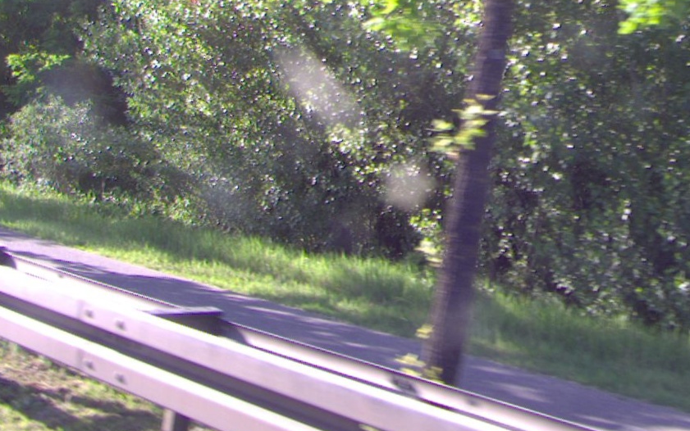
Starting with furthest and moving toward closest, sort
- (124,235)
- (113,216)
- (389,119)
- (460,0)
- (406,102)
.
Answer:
(113,216)
(124,235)
(406,102)
(389,119)
(460,0)

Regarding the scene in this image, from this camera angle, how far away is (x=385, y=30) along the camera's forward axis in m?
4.28

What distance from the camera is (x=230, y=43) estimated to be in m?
14.5

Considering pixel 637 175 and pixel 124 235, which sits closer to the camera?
pixel 637 175

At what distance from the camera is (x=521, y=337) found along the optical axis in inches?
303

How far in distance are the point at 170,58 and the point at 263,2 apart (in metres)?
2.00

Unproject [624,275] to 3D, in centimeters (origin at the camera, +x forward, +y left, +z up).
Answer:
(842, -302, -64)

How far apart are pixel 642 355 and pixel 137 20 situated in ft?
34.8

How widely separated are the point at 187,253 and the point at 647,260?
267 inches

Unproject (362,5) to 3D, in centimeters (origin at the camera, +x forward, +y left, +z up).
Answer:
(431, -10, 107)

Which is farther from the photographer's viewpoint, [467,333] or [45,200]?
[45,200]

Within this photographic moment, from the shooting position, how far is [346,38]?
32.2 ft

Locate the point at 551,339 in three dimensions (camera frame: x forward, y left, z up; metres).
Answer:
(7.53, -1.96, -1.14)

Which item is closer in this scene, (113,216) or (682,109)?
(682,109)

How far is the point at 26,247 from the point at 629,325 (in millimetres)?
8243

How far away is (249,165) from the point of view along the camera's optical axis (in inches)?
554

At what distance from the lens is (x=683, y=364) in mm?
6640

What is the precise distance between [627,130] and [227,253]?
225 inches

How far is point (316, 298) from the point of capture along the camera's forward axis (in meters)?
9.19

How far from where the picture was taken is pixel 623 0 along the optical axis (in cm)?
398

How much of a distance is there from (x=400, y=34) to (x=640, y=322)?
486cm

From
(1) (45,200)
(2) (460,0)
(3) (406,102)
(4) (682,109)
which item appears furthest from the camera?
(1) (45,200)

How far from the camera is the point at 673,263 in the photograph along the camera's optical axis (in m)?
8.21
